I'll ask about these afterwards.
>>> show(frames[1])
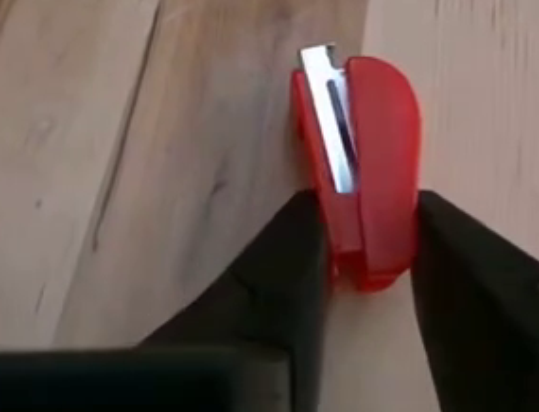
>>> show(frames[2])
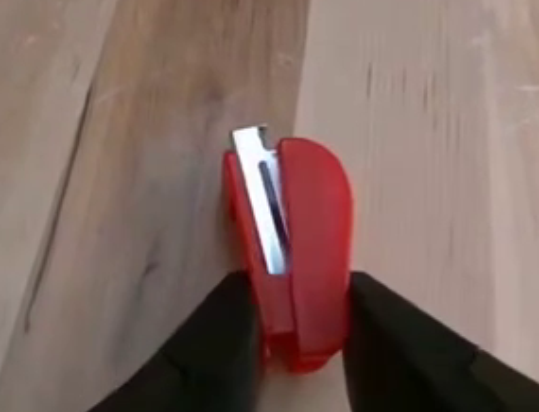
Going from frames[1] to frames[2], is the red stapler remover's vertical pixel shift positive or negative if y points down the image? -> positive
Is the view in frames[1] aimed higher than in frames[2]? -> no
